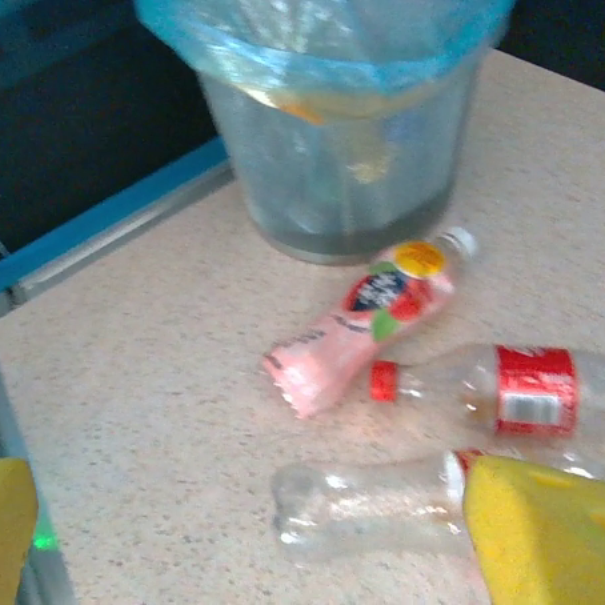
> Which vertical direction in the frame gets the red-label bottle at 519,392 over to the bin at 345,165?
Up
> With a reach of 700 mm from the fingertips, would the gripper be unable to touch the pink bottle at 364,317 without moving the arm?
No
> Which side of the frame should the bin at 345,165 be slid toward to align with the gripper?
Left
